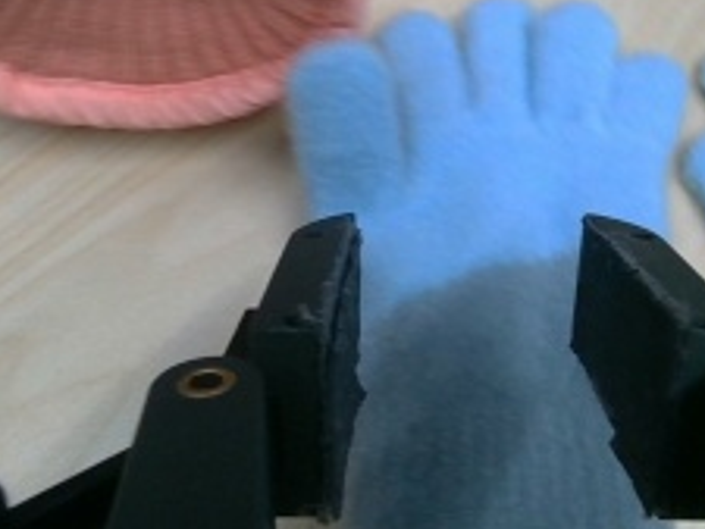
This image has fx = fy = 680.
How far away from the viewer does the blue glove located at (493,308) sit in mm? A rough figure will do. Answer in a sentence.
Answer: From the viewpoint of this photo, the blue glove located at (493,308) is 124 millimeters away.
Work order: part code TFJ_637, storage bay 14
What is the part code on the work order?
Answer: TFJ_637
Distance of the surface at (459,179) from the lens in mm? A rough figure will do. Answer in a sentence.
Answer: The distance between the lens and the surface at (459,179) is 142 millimeters.
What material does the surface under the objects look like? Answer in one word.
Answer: wood
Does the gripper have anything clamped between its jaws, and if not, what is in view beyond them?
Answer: nothing clamped; a blue glove
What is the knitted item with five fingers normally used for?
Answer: keeping a hand warm
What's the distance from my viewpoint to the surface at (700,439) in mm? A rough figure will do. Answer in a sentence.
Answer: The camera's distance to the surface at (700,439) comes out to 72 millimeters.
